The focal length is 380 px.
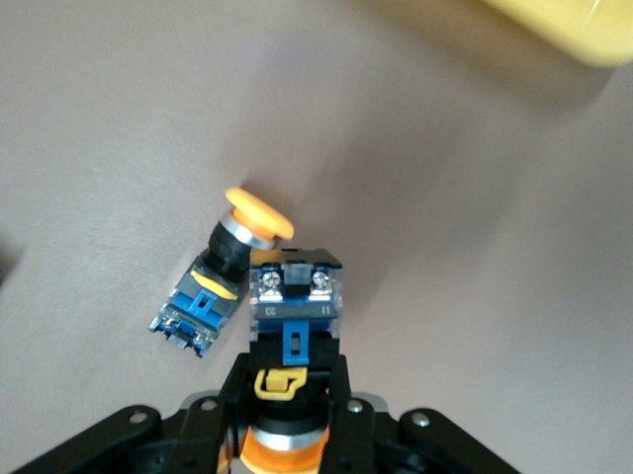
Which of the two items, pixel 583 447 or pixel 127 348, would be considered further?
pixel 583 447

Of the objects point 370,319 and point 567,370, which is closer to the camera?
point 370,319

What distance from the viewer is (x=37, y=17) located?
17.7 centimetres

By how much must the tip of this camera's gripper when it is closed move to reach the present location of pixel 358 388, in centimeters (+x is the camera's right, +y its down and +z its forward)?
(3.5, 3.1, 6.7)

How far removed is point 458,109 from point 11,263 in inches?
9.78

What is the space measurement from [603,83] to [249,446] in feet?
0.85

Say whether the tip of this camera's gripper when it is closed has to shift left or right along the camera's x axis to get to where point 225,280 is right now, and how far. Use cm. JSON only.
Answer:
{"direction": "left", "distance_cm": 3.2}

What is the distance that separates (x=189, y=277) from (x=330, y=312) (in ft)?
0.26

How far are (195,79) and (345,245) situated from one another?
11.6cm

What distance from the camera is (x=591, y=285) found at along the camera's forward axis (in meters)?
0.24

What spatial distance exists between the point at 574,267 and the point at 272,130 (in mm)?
201

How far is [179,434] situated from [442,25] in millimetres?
218

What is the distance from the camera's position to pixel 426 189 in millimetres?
215

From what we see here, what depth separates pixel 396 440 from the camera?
0.354 ft

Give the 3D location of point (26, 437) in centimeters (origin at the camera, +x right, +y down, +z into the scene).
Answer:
(-16.2, 11.0, 21.0)

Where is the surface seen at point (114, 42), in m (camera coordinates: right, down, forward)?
(-0.099, -0.094, 0.182)

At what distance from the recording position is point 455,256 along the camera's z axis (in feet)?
0.74

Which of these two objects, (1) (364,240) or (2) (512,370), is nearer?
(1) (364,240)

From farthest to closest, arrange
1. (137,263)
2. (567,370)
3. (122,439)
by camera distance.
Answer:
(567,370) > (137,263) > (122,439)

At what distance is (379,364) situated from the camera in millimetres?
230

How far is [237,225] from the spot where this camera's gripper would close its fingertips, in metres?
0.07

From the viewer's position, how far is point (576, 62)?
212 millimetres

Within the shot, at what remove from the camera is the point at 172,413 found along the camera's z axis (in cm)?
21.9

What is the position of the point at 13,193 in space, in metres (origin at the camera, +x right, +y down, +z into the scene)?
(-0.152, -0.023, 0.188)

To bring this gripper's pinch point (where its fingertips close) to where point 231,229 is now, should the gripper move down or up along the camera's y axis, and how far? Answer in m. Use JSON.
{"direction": "up", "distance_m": 0.064}

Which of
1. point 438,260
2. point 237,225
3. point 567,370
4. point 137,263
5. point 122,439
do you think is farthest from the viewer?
point 567,370

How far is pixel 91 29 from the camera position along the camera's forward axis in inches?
7.09
